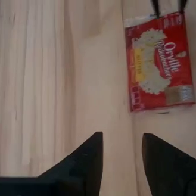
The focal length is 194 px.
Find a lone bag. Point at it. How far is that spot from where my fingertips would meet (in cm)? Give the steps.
Where the fingertips would meet: at (126, 142), depth ≈ 11.0 cm
Lone bag: at (160, 62), depth ≈ 31.7 cm
Forward = object depth − fingertip depth = 31.7 − 11.0 = 20.7 cm
Right of the fingertips ≈ 7.6 cm
Down from the fingertips ≈ -9.6 cm
Total distance = √(forward² + right² + down²) = √(20.7² + 7.6² + (-9.6)²) = 24.1 cm
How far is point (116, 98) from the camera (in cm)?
35.2
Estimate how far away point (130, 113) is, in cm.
33.6
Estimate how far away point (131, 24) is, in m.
0.36
